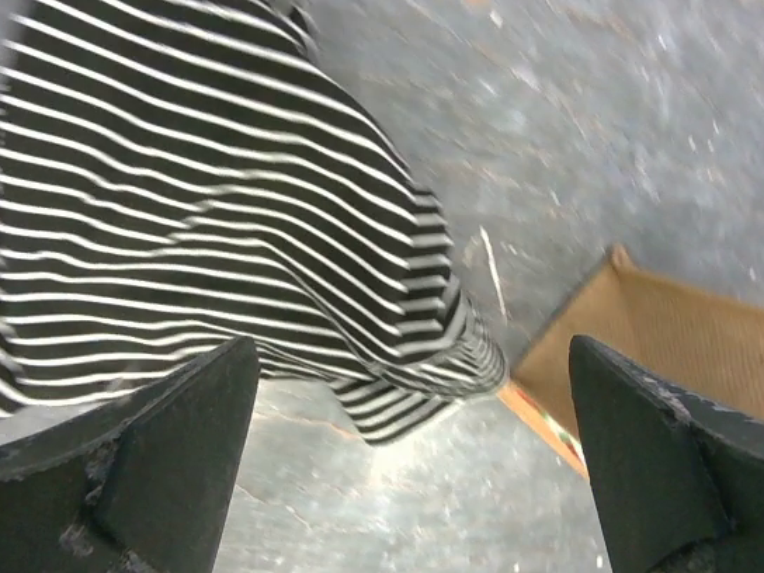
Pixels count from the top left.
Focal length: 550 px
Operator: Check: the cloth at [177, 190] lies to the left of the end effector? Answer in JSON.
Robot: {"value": true}
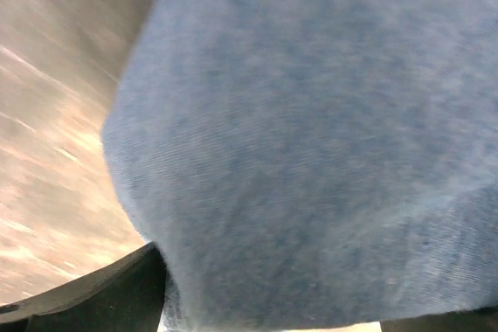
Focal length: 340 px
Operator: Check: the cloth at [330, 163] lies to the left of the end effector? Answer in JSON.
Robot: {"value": false}
